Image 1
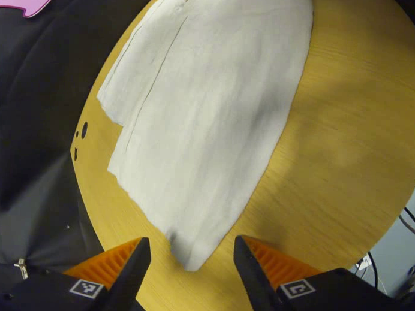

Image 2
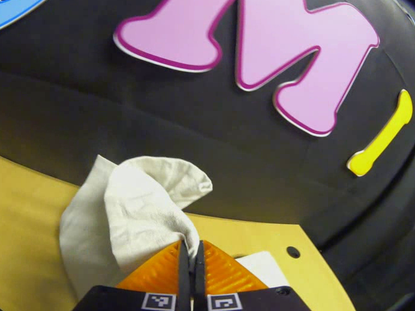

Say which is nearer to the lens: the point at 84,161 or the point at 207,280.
The point at 207,280.
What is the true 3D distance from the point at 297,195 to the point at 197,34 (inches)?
About 16.7 in.
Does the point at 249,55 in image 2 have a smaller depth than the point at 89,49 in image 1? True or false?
True.
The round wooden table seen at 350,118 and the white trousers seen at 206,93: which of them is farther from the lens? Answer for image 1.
The white trousers.
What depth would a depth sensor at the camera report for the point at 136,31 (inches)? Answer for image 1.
About 14.6 in.
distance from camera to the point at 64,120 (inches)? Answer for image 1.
About 20.3 in.
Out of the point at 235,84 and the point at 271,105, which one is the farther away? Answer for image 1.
The point at 235,84.
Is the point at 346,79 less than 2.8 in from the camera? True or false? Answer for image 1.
False.
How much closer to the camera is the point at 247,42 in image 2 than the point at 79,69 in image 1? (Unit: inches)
10.7 in.
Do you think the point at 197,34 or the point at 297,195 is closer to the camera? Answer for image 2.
The point at 197,34.
